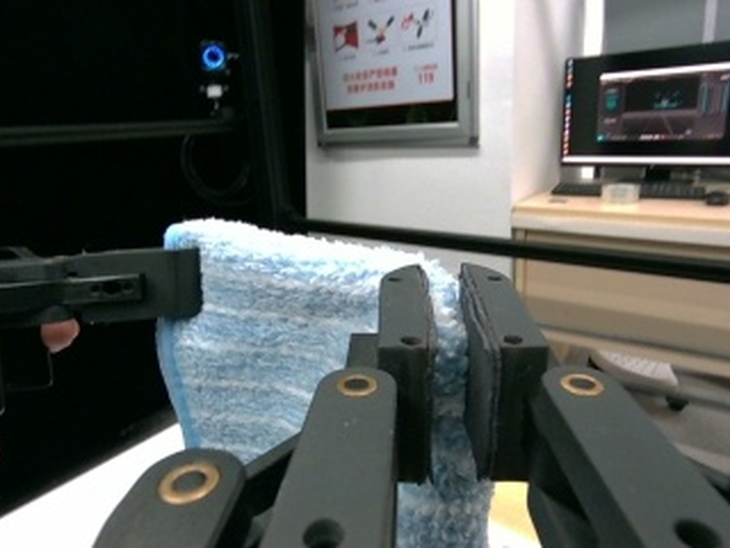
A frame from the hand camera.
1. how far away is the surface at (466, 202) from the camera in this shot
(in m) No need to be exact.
1.5 meters from the camera.
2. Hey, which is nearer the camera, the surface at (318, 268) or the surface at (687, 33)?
I'd say the surface at (318, 268).
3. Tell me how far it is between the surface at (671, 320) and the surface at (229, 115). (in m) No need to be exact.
1.4 meters or so.
